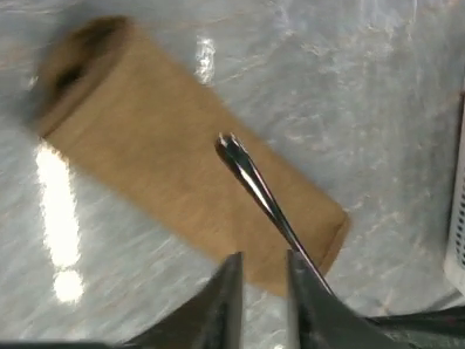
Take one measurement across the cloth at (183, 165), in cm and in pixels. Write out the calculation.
True size ≈ 7.6 cm
Edges: (145, 210), (230, 112)
Size in the image = √((230 - 145)² + (210 - 112)²) = 130 px
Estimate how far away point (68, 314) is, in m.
0.28
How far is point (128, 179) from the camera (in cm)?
24.5
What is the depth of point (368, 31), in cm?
36.1
